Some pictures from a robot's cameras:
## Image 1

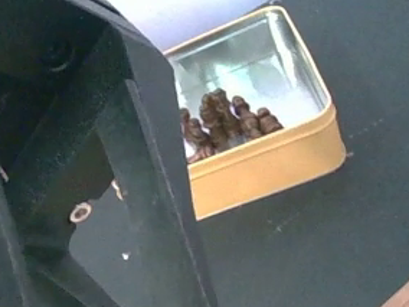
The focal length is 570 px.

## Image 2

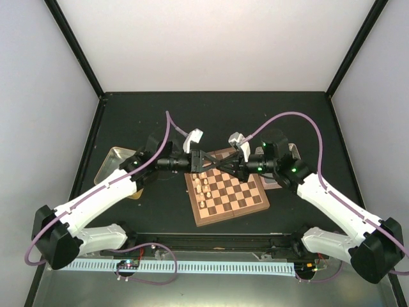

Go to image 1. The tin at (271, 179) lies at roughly 458 mm from the camera.
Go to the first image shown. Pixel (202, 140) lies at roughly 516 mm from the camera.
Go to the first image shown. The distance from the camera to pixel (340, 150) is 458 mm.
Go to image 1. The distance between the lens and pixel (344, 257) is 401 mm.
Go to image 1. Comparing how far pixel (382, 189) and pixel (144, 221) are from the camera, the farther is pixel (382, 189).
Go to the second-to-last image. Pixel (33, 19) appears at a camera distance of 111 mm.
